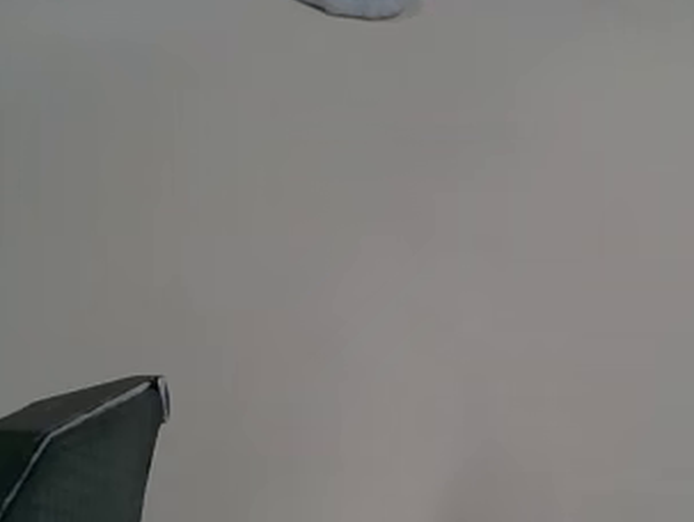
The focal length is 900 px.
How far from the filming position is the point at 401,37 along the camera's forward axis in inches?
16.64

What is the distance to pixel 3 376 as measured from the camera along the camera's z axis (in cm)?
20.1

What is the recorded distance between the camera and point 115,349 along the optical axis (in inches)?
8.40

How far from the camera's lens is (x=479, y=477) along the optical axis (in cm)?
19.4

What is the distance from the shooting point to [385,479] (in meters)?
0.19

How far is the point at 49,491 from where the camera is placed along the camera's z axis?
0.07 meters

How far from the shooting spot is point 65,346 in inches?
8.34
